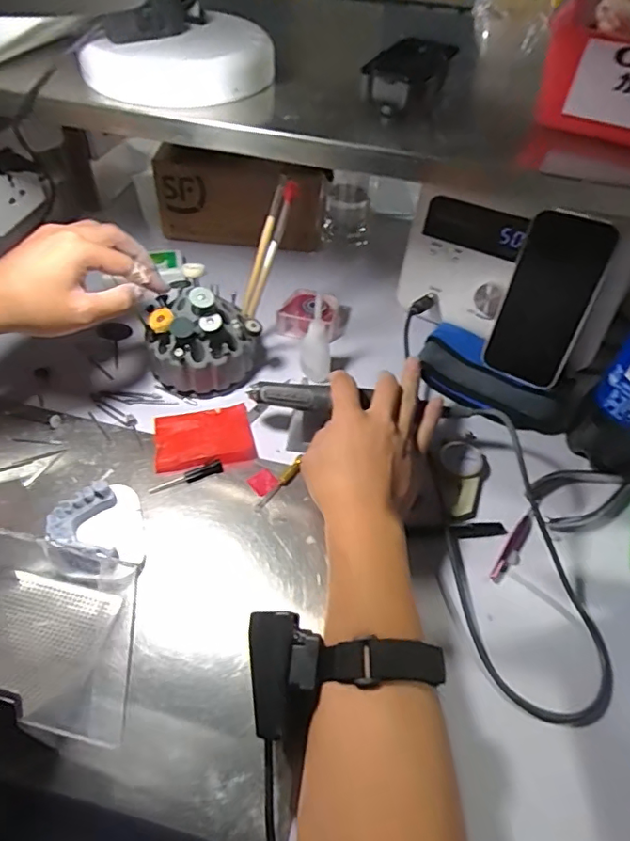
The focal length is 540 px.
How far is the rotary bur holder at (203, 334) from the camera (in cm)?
52.0
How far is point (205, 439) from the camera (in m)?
0.486
